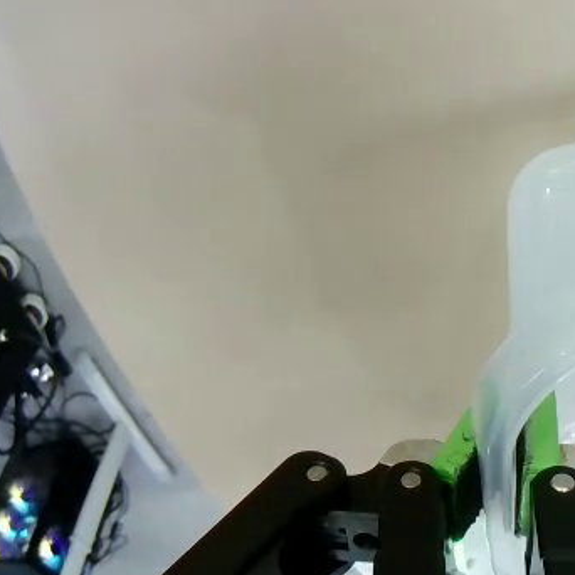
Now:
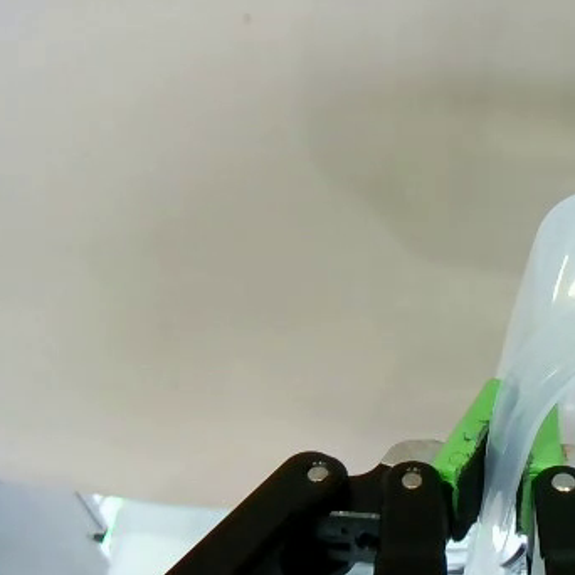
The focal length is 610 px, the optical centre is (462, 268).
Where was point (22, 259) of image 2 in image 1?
[539, 2]
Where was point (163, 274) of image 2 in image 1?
out of view
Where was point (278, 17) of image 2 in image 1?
out of view
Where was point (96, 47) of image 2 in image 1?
out of view
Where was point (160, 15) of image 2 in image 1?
out of view
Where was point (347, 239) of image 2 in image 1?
out of view
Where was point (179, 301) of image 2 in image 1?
out of view
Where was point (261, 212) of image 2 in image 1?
out of view
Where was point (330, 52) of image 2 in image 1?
out of view
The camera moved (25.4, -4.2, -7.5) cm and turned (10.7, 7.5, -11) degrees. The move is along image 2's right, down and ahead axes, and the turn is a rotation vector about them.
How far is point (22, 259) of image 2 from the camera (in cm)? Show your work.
Match in image 1: (539, 2)
Lens distortion: too large to triangulate
Depth ≈ 27.5 cm
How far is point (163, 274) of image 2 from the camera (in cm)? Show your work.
Match in image 1: out of view, so can't triangulate
Depth ≈ 29.8 cm
